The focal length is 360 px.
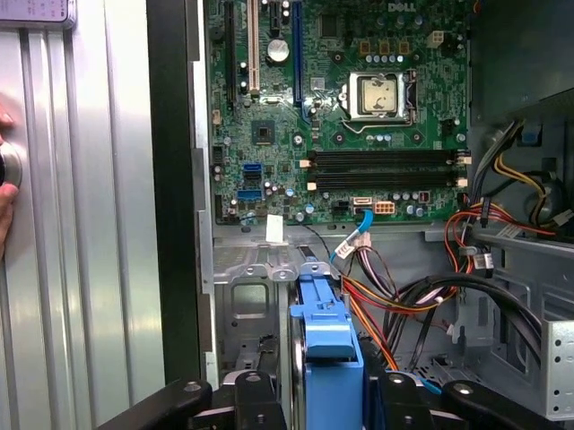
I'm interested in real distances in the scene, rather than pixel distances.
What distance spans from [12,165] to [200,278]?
27.5cm

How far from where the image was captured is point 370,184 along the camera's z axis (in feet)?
1.093

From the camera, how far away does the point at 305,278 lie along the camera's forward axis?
0.201 metres

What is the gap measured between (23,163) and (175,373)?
28.5 centimetres

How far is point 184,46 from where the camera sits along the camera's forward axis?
0.174 metres

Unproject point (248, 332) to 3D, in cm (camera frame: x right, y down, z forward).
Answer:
(-3.9, 11.4, 35.6)

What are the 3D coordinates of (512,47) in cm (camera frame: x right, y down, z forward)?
(18.4, -14.1, 28.7)

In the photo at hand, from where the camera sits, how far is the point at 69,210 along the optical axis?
344mm

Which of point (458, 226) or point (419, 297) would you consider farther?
point (458, 226)

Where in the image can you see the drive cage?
(244, 285)

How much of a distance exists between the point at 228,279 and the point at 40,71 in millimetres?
300

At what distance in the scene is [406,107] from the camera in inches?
13.12

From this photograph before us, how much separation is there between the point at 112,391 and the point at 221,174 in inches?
9.73

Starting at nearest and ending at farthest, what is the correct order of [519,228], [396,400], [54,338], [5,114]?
[396,400]
[519,228]
[5,114]
[54,338]

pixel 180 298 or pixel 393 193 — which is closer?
pixel 180 298

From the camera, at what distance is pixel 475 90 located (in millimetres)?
343

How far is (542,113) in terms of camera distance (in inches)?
11.88

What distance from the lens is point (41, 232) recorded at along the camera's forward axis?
0.344 metres

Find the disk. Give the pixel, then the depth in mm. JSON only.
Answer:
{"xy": [325, 344], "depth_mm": 123}
